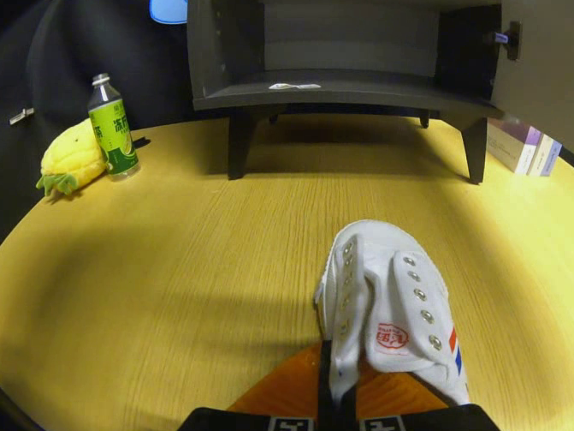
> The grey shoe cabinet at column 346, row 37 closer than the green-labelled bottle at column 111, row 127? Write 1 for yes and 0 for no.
0
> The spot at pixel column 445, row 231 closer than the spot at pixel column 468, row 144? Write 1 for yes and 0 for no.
1
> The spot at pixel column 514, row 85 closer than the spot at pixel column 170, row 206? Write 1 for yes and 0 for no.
1
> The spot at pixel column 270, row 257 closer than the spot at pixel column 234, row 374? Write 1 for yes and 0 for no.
0
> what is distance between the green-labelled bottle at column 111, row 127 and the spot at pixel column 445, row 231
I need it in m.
Around 0.498 metres
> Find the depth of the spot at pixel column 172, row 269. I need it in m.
Around 0.246 metres
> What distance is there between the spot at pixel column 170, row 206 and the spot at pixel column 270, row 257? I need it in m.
Around 0.167 metres
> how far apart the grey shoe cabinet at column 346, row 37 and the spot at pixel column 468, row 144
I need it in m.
Around 0.357 metres
